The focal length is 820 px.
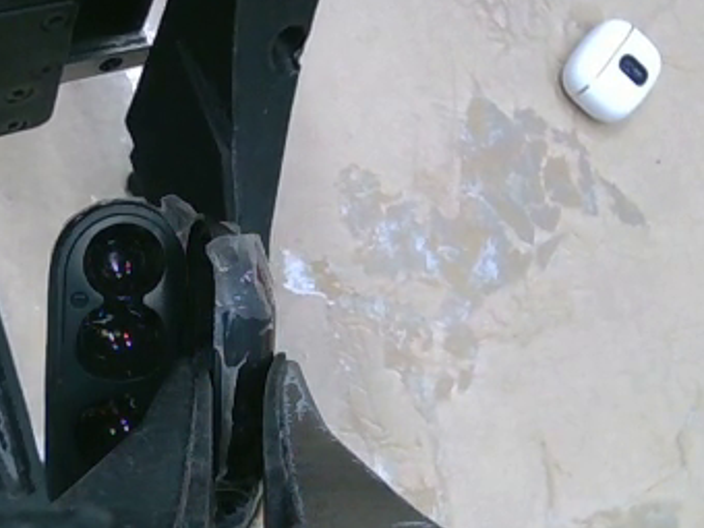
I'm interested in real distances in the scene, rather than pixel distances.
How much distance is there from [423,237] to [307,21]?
27.8 cm

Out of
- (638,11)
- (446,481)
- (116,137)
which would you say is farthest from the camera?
(638,11)

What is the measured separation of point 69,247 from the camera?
0.141 meters

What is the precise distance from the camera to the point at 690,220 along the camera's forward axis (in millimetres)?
477

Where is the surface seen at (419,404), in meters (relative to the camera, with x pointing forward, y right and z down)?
(0.410, 0.032, 0.070)

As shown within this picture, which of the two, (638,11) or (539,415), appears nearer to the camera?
(539,415)

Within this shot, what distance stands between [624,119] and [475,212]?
0.109 m

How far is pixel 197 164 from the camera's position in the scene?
16.4 centimetres

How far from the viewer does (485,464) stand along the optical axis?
16.36 inches

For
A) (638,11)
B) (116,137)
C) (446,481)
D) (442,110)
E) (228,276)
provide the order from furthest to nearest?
(638,11) → (442,110) → (446,481) → (116,137) → (228,276)

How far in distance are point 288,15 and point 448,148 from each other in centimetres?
29.6

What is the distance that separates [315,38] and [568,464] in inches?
10.01

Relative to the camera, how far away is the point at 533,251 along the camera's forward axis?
0.443 meters

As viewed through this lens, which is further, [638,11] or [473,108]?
[638,11]

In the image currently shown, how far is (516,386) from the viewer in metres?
0.428

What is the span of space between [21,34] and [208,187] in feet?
0.153

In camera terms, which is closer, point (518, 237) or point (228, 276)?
point (228, 276)

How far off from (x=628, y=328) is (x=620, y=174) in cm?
8.4

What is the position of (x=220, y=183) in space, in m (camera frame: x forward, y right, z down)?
(0.159, -0.026, -0.016)

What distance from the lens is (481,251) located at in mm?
434

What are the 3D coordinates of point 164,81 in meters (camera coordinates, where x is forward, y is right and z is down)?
(0.164, -0.039, -0.037)

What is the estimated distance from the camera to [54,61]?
164 mm

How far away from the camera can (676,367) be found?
459mm
